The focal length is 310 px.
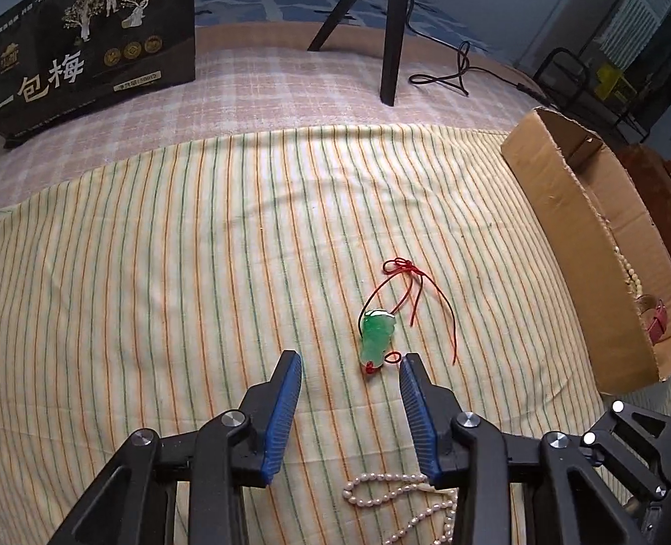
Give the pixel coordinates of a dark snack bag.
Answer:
[90, 45]

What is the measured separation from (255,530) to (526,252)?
0.25 meters

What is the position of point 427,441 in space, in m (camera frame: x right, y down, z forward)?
(0.024, 0.045, 0.071)

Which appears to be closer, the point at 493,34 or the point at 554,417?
the point at 554,417

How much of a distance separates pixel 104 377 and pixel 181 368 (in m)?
0.04

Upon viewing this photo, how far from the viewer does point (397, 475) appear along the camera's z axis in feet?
0.41

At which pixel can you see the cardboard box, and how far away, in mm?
(572,226), 187 mm

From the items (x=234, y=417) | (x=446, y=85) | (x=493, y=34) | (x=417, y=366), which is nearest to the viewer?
(x=234, y=417)

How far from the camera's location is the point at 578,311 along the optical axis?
19.3 centimetres

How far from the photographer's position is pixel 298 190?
0.609ft

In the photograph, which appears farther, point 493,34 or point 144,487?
point 493,34

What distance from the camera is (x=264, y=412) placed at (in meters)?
0.08

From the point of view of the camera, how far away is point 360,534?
0.11 m

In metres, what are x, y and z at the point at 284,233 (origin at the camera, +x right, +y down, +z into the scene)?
(-0.029, -0.022, 0.171)

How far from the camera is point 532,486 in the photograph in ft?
0.18

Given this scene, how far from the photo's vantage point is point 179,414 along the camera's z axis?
11.9cm

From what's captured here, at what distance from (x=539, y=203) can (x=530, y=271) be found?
0.07m

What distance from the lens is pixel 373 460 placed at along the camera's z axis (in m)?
0.13

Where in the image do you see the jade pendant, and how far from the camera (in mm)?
(375, 338), 151 mm

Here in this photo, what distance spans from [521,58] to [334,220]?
2.25 meters
